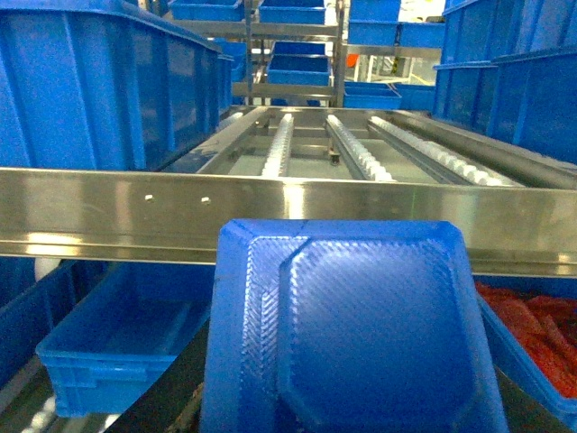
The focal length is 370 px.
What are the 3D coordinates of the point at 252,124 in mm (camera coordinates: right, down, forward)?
(-97, -222, 798)

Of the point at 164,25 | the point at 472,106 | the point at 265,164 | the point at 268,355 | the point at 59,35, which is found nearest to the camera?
the point at 268,355

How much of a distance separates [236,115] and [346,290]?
1.143 metres

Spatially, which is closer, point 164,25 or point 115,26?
point 115,26

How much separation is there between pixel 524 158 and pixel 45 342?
0.893 meters

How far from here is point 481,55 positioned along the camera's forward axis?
89.2 cm

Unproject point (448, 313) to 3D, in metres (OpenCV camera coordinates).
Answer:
(0.026, 0.015, 0.062)

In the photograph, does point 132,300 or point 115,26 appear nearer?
point 115,26

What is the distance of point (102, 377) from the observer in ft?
2.154

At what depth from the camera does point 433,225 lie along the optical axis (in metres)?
0.069

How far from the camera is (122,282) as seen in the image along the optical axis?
98.6cm

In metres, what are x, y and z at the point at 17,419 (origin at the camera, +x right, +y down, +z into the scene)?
(-0.556, 0.388, 0.726)

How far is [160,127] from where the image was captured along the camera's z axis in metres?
0.449

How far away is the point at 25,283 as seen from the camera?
3.382 feet

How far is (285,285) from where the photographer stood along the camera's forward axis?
6.3 centimetres

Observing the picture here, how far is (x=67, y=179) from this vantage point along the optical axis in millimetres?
338

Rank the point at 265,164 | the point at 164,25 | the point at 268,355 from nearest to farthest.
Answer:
the point at 268,355 < the point at 164,25 < the point at 265,164

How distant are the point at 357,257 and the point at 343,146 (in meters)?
0.725

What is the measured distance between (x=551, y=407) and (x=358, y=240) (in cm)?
72.1

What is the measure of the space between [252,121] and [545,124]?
569 millimetres

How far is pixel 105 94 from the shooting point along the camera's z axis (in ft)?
1.113

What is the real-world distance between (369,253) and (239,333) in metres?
0.026

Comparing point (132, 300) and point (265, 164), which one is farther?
point (132, 300)
